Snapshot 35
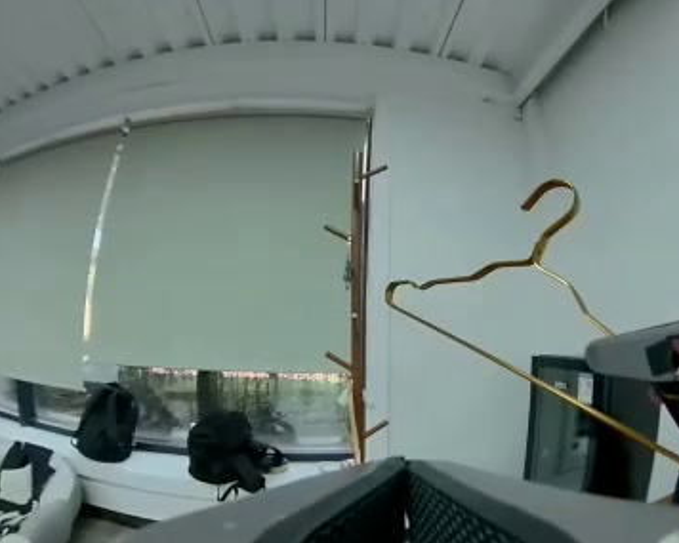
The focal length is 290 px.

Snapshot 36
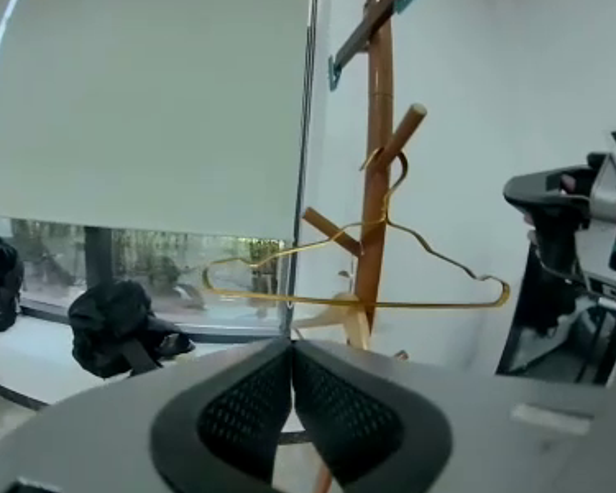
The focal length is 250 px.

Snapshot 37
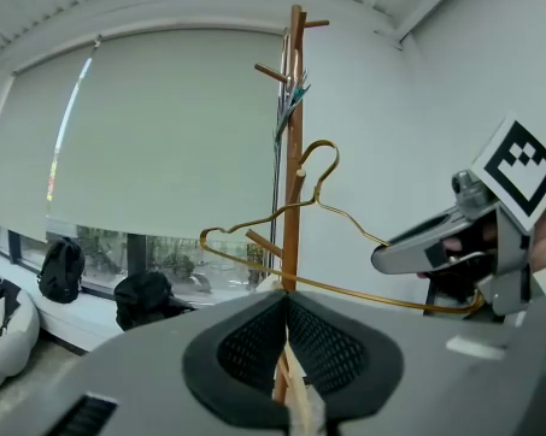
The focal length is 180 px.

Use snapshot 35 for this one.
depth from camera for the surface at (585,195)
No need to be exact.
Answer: 117 centimetres
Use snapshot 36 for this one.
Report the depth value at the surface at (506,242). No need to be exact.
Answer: 114 centimetres
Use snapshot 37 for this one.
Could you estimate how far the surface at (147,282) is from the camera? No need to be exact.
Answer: 89 centimetres
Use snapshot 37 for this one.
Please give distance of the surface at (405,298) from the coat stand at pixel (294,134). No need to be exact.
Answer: 135 centimetres
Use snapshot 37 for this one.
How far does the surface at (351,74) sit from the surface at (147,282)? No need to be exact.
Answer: 181 centimetres
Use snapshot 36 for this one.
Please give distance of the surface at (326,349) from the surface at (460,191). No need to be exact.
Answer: 115 centimetres
